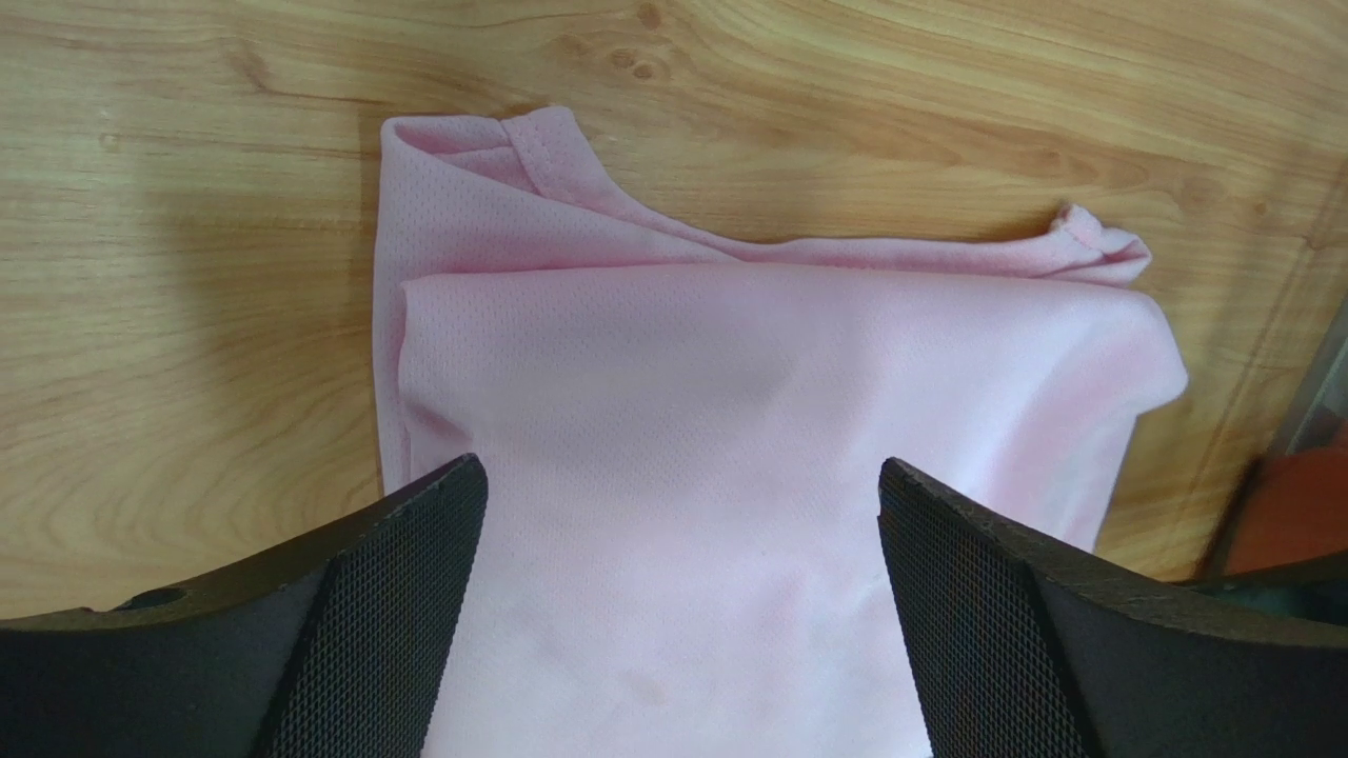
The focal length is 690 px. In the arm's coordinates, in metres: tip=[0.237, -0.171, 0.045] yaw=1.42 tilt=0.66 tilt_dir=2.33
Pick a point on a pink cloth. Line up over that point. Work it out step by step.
Pink cloth: pixel (680, 375)
Where the gripper would land: (634, 426)
Error right in the picture ≈ 0.012 m
Error up in the picture ≈ 0.012 m
Picture right, in the arm's axes = (cos(yaw), sin(yaw)) = (cos(1.42), sin(1.42)) = (0.150, 0.989)
Picture up, in the arm's axes = (-sin(yaw), cos(yaw)) = (-0.989, 0.150)
Move = error right × picture right + error up × picture up = 0.012 × (0.150, 0.989) + 0.012 × (-0.989, 0.150) = (-0.010, 0.014) m
New position = tip + move = (0.237, -0.171) + (-0.010, 0.014) = (0.227, -0.157) m
Length of the move = √((-0.010)² + 0.014²) = 0.017 m
Already lined up (within 0.02 m)? 0.017 < 0.02, so yes
